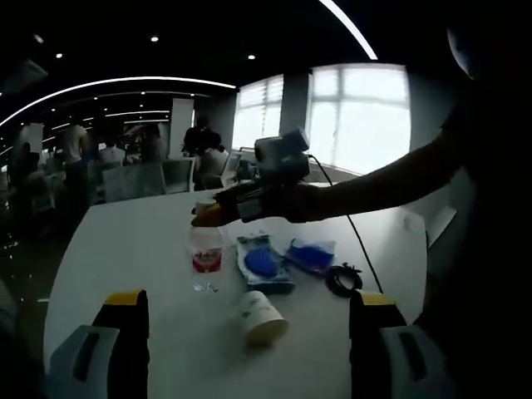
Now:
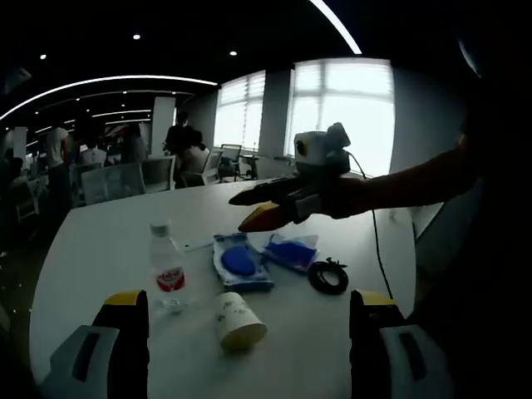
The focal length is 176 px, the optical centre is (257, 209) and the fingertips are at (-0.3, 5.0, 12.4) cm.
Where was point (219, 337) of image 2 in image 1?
[245, 331]
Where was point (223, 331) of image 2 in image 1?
[248, 325]
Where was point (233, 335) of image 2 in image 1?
[257, 329]
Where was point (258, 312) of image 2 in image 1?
[280, 310]
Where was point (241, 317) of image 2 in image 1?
[265, 313]
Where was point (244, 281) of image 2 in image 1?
[267, 281]
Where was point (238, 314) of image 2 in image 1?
[262, 311]
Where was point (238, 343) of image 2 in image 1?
[261, 338]
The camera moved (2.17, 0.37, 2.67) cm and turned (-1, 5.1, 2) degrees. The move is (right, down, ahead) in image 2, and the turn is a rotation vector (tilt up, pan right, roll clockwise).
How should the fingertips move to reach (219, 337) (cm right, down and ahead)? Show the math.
In image 1: (245, 331)
Lens distortion: too large to triangulate
Depth ≈ 20.2 cm
Right of the camera ≈ -5.5 cm
Down from the camera ≈ 18.6 cm
From the fingertips = (right, down, depth) - fingertips = (-5.5, 18.6, 20.2) - (-0.3, 5.0, 12.4) = (-5.2, 13.6, 7.8) cm
Between the fingers? no
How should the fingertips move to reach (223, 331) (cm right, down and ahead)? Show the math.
In image 1: (248, 325)
Lens distortion: too large to triangulate
Depth ≈ 20.3 cm
Right of the camera ≈ -4.9 cm
Down from the camera ≈ 17.2 cm
From the fingertips = (right, down, depth) - fingertips = (-4.9, 17.2, 20.3) - (-0.3, 5.0, 12.4) = (-4.6, 12.2, 7.9) cm
Between the fingers? no
